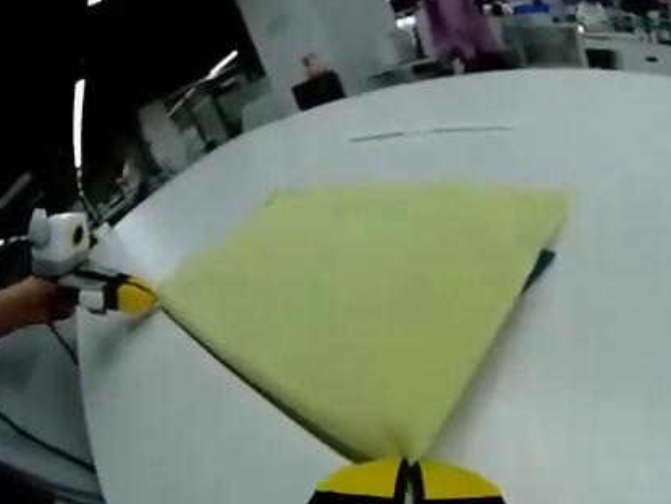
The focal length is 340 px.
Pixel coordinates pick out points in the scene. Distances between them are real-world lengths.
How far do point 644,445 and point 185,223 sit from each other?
71.3cm

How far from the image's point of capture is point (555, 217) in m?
0.186

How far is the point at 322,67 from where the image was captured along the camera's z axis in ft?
8.984

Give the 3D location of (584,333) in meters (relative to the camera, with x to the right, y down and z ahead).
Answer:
(0.110, 0.034, 0.120)

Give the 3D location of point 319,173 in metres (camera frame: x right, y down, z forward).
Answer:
(-0.026, -0.113, 0.488)

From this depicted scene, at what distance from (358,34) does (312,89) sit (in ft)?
2.496

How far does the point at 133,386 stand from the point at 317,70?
304.6cm

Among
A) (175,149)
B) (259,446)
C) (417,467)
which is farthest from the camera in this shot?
(175,149)

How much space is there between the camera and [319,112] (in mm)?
1219

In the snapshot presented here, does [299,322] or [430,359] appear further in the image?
[299,322]

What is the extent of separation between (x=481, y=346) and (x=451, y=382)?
2.2 cm

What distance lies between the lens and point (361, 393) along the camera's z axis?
0.463 feet

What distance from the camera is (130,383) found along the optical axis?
25.9 cm

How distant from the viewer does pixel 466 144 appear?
37.1cm

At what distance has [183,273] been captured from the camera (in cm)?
37.0

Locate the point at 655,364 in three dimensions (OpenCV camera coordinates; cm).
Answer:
(13.0, 4.2, 8.9)

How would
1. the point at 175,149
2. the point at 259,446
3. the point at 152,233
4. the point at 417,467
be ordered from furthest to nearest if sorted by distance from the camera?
1. the point at 175,149
2. the point at 152,233
3. the point at 259,446
4. the point at 417,467

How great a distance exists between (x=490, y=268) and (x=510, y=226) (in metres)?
0.041

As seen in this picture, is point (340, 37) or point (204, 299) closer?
point (204, 299)

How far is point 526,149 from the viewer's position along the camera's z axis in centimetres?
30.3

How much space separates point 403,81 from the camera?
2697mm

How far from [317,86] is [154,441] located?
9.655ft

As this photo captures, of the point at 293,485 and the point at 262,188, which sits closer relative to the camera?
the point at 293,485
